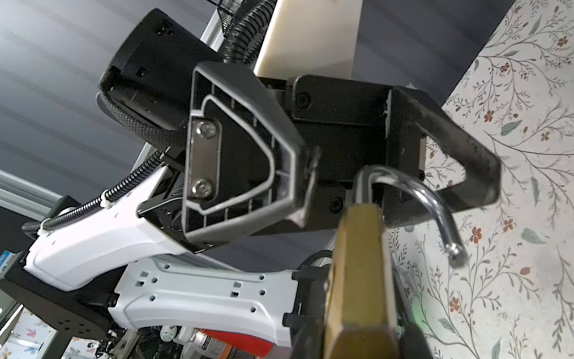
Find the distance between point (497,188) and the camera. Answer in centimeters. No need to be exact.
12 centimeters
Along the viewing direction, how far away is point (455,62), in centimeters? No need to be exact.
63 centimeters
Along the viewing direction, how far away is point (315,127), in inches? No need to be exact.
7 inches
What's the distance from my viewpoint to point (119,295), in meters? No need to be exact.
0.47 meters
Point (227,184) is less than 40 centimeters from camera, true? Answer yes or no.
yes
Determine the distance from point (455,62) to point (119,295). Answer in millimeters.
589 millimeters
